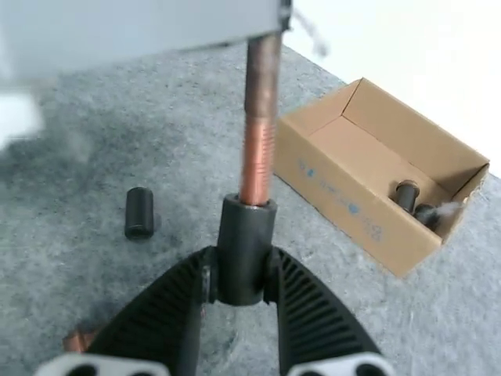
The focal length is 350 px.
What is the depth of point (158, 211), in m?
0.254
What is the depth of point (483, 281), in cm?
29.4
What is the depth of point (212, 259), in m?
0.121
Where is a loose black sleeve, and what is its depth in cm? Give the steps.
Pixel: (139, 212)
Edges: (125, 213), (153, 213)
Size in pixels = 153 - 125 = 28 px
Physical size ≈ 1.8 cm
Depth = focal length · physical size / size in pixels = 350 · 1.8 / 28 = 22.5 cm
